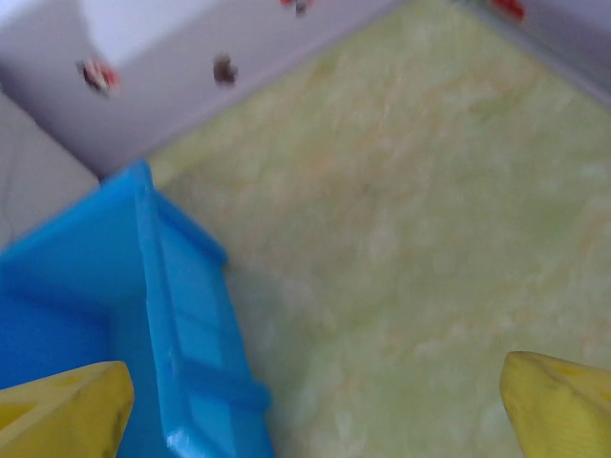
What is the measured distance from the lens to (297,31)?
0.465 m

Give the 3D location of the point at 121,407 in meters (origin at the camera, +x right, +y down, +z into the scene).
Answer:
(-0.046, 0.044, 0.090)

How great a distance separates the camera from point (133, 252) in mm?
334

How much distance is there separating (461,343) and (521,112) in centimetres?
20.2

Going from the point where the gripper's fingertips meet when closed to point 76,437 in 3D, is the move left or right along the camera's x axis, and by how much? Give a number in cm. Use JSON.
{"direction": "left", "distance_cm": 4.8}

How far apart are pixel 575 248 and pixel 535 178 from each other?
0.061 metres

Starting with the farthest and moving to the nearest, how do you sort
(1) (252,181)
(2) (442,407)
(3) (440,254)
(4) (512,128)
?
1. (1) (252,181)
2. (4) (512,128)
3. (3) (440,254)
4. (2) (442,407)

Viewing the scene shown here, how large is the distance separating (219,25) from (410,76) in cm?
23.1

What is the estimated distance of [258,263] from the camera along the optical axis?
1.100ft

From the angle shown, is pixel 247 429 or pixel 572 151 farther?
pixel 572 151

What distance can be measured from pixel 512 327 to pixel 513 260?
0.047 metres

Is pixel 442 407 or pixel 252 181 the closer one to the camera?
pixel 442 407

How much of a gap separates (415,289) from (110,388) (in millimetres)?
224

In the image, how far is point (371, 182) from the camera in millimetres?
332

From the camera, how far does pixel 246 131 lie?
17.13 inches

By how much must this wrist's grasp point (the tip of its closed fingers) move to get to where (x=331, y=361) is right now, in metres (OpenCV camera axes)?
(0.015, 0.059, 0.175)

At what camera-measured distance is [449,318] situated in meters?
0.252

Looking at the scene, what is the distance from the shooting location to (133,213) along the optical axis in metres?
0.302

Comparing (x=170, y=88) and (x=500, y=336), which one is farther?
(x=170, y=88)

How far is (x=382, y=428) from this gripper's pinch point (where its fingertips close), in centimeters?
17.5

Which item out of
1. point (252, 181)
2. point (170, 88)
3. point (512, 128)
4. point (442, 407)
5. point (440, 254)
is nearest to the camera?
point (442, 407)

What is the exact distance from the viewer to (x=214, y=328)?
0.873 feet

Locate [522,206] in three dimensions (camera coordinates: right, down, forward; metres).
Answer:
(0.157, -0.017, 0.270)

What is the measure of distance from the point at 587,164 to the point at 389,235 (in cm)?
15.0

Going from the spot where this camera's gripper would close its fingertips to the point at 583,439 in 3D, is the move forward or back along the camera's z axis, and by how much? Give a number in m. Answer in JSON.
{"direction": "back", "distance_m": 0.027}

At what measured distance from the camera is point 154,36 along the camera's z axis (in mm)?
420

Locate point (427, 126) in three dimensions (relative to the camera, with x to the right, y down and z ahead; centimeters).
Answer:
(10.9, -9.5, 33.9)
